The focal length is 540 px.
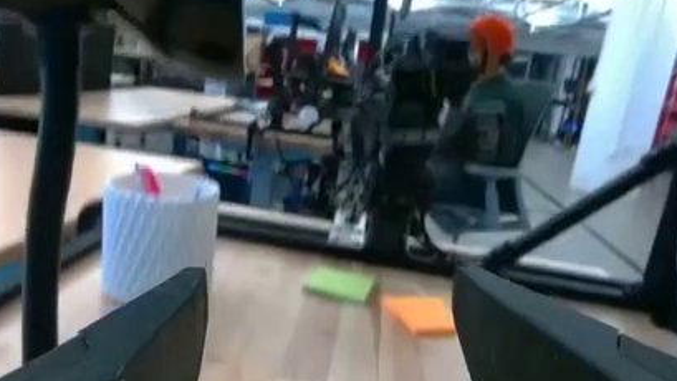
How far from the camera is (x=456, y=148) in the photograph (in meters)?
0.58

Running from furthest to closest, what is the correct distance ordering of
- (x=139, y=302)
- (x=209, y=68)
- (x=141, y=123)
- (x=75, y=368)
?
1. (x=141, y=123)
2. (x=209, y=68)
3. (x=139, y=302)
4. (x=75, y=368)

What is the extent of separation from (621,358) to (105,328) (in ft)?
0.23

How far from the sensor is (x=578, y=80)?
494.0cm

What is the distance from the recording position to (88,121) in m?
1.99

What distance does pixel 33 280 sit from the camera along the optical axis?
27.4cm

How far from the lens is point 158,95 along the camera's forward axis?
3113 mm

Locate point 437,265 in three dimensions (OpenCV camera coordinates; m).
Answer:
(0.134, 0.103, 0.751)

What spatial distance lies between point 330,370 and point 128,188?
0.28 metres

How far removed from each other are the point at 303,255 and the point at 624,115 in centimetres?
467.5

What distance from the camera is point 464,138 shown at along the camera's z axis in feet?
1.93

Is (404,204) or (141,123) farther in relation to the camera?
(141,123)

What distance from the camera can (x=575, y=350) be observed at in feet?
0.24

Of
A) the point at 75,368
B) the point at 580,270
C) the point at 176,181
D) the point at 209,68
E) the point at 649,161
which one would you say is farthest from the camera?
the point at 580,270

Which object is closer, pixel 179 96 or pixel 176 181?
pixel 176 181

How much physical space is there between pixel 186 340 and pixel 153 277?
1.486ft

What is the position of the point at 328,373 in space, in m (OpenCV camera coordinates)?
(-0.010, 0.161, 0.471)

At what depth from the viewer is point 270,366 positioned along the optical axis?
466 millimetres

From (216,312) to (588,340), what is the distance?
50.8cm

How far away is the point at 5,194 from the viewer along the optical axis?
2.844 ft

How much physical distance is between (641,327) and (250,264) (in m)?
0.49

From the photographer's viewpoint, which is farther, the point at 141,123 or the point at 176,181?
the point at 141,123

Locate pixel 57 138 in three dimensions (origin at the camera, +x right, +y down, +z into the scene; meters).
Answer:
(-0.145, -0.027, 0.262)
